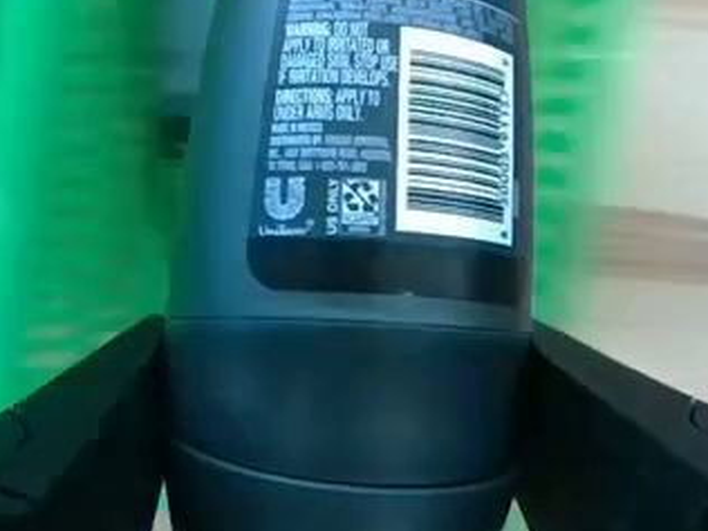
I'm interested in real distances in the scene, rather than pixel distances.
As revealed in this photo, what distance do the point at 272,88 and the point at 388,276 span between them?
25 mm

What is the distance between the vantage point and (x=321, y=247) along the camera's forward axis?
7.8 centimetres

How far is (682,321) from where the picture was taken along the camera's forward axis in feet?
0.61

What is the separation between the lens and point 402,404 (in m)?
0.08

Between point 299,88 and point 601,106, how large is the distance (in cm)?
12.2

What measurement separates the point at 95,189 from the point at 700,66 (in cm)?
14.1

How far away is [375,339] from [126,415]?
28 millimetres

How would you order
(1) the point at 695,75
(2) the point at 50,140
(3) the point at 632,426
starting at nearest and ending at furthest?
(3) the point at 632,426 → (2) the point at 50,140 → (1) the point at 695,75

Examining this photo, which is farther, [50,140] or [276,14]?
[50,140]

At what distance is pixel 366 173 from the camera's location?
0.260 ft

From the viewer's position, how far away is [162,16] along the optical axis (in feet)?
0.49

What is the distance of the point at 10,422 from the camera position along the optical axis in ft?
0.23

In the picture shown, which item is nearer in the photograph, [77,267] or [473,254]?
[473,254]

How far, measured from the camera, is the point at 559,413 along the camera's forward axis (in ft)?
0.29

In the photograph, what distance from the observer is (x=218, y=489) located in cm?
8.1

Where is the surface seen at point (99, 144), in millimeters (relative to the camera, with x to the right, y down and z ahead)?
(-53, -25, 148)

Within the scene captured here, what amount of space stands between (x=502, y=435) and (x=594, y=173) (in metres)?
0.11

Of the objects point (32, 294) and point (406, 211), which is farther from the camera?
point (32, 294)

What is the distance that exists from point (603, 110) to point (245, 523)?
0.461 ft

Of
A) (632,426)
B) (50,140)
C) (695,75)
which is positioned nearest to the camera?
(632,426)

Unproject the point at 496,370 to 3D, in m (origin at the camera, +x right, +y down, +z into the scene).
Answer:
(0.016, 0.012, 0.085)

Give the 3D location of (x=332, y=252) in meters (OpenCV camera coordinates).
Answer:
(-0.002, -0.001, 0.078)

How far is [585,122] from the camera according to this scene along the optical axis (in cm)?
18.3
